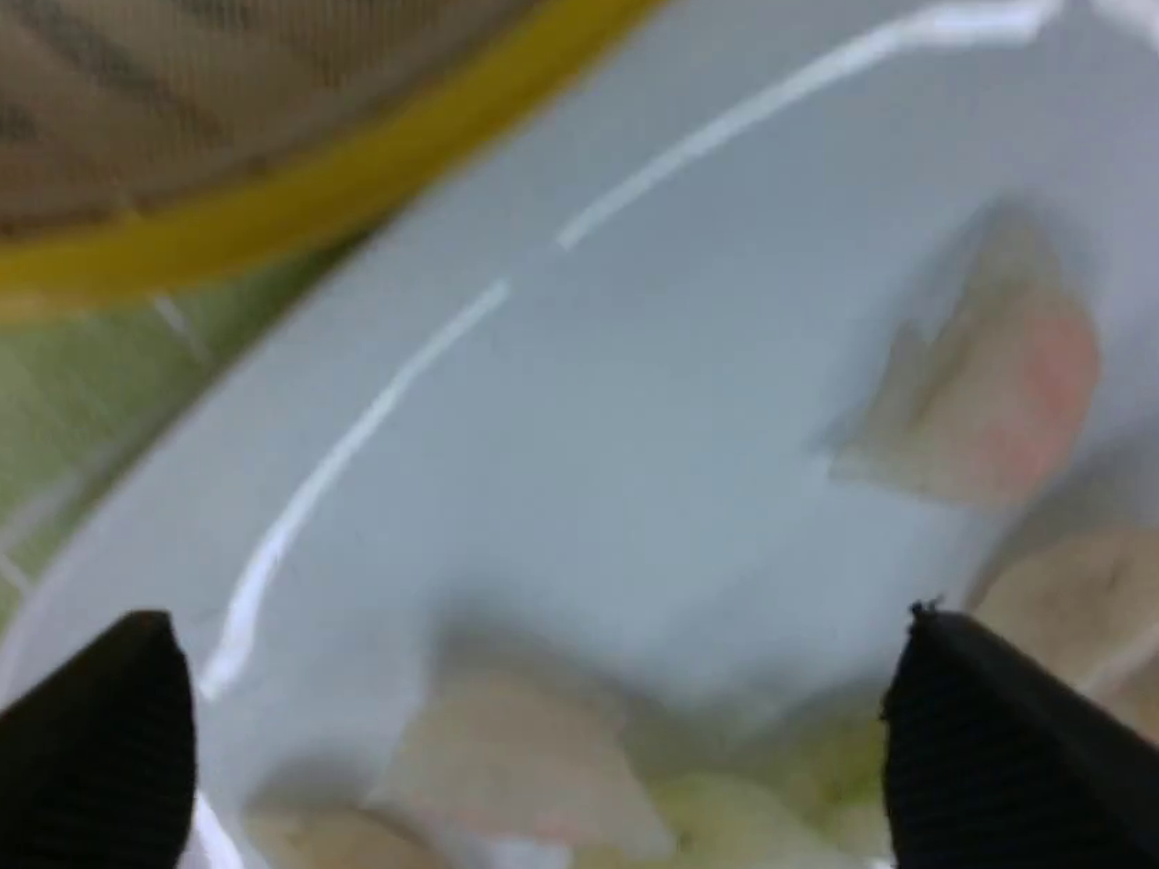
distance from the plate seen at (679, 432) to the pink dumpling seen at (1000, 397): 52 millimetres
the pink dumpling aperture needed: 34 millimetres
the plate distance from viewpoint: 194 millimetres
